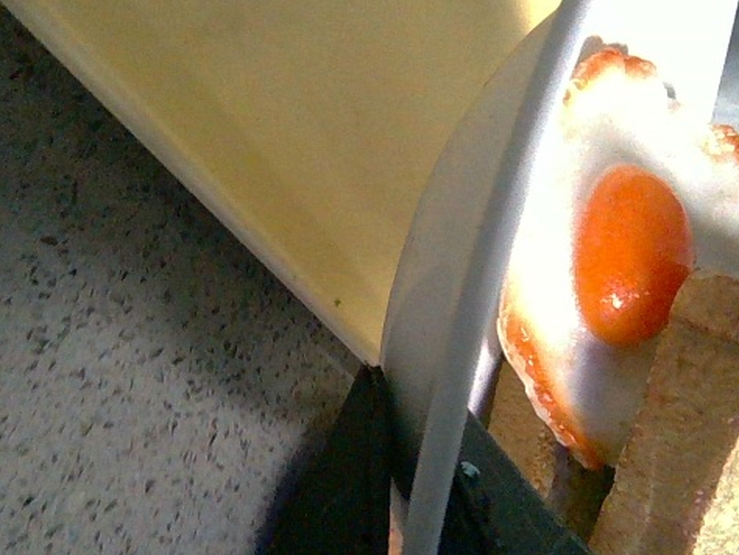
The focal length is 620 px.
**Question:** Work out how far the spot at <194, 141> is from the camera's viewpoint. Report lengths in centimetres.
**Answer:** About 12.2 centimetres.

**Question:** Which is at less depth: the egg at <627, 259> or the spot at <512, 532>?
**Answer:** Closer: the spot at <512, 532>

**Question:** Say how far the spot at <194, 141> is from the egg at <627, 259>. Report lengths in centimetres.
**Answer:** Looks like 9.3 centimetres.

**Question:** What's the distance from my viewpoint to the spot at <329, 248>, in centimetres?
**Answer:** 16.4 centimetres or so.

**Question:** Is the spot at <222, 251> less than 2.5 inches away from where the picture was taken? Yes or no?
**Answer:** No

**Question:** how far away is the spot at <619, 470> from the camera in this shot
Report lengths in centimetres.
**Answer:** Approximately 13.2 centimetres.

